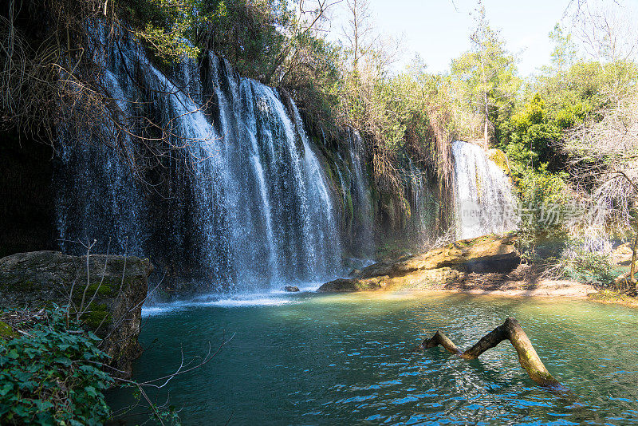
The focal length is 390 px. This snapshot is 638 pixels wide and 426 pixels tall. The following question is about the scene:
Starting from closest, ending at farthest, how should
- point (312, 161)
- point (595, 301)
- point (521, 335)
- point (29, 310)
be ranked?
point (29, 310), point (521, 335), point (595, 301), point (312, 161)

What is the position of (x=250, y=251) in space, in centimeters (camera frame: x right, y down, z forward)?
(-230, 130, 1311)

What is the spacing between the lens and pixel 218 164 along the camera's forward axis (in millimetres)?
12508

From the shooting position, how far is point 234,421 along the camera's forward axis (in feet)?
11.8

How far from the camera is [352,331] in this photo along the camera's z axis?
22.1ft

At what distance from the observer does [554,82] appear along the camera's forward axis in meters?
31.1

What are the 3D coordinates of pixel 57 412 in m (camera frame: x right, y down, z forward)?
(-1.56, 1.18, 2.31)

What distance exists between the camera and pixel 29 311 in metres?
3.35

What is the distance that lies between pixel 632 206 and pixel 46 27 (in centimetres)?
1441

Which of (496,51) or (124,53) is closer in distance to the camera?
(124,53)

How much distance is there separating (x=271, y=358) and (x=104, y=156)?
295 inches

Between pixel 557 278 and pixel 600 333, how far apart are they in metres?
5.45

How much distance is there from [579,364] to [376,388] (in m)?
2.71

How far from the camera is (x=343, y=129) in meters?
19.1

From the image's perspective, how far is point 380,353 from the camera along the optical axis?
545 cm

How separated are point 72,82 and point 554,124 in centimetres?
2711

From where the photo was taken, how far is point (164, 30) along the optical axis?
33.4 ft

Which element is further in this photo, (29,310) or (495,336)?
(495,336)

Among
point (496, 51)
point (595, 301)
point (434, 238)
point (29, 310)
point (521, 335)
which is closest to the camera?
point (29, 310)

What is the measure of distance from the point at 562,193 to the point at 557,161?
13.3m

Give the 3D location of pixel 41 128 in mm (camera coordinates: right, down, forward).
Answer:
(-5868, -1776, 8203)

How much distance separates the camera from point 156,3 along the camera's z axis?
9758mm

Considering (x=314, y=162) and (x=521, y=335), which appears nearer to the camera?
(x=521, y=335)
